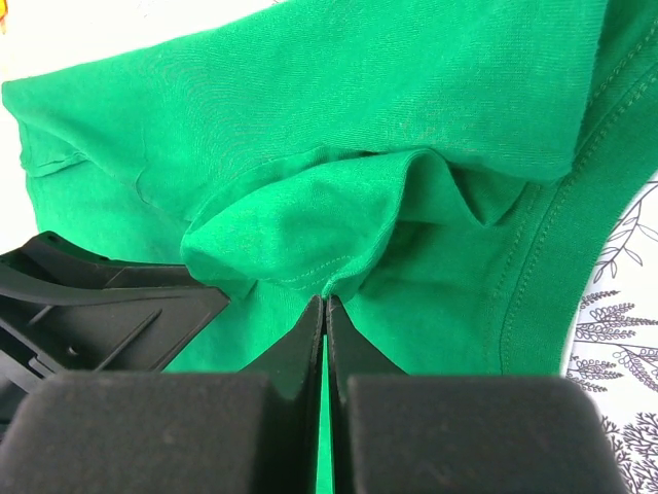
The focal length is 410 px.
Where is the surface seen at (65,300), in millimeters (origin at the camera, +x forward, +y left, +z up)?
(199, 131, -24)

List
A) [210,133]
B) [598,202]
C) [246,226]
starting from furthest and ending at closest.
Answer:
1. [210,133]
2. [246,226]
3. [598,202]

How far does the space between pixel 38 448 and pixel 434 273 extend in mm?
151

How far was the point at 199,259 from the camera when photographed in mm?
222

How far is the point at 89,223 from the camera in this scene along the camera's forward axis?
0.400 meters

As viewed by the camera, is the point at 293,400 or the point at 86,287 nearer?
the point at 293,400

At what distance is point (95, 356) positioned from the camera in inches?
8.09

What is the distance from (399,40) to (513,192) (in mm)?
70

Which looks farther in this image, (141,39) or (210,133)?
(141,39)

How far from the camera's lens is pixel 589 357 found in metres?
0.138

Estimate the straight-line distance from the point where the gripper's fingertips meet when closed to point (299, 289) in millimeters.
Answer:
58

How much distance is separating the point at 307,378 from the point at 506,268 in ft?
0.331

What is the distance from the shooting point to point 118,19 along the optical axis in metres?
0.295

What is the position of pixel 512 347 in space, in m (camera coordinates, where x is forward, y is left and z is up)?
(0.151, -0.069, -0.036)

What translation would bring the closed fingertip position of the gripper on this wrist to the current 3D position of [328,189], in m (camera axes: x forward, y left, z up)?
(0.008, -0.001, 0.043)

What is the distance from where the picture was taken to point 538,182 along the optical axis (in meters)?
0.126

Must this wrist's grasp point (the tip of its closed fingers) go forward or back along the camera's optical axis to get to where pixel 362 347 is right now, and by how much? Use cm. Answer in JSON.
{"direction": "back", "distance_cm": 5.4}

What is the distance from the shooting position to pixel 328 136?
17.4 cm

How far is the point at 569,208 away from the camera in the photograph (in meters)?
0.130

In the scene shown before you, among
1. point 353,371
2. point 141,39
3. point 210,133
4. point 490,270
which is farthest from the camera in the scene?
point 141,39

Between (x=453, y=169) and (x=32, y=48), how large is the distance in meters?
0.484

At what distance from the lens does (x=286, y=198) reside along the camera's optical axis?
17.0 cm

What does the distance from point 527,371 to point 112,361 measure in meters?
0.195

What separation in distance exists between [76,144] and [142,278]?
163 mm

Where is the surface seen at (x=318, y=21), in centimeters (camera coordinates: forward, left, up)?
(16.9, 0.5, 9.7)

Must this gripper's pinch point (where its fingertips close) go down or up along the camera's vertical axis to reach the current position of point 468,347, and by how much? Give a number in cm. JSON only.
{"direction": "down", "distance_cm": 2.0}
